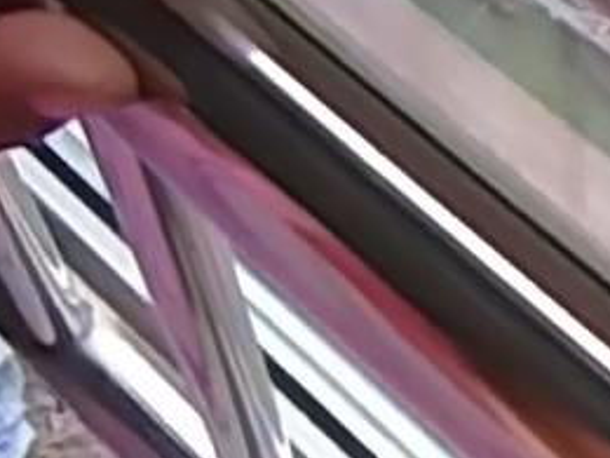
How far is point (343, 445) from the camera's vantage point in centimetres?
70.4

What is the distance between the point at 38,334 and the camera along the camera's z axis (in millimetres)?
664

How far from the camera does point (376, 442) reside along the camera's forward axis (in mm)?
710

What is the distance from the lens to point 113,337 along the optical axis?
0.672 meters

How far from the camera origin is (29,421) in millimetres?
779

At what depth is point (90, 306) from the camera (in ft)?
2.190

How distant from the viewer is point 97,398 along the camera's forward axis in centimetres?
66.2

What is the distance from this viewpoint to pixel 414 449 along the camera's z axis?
708 millimetres
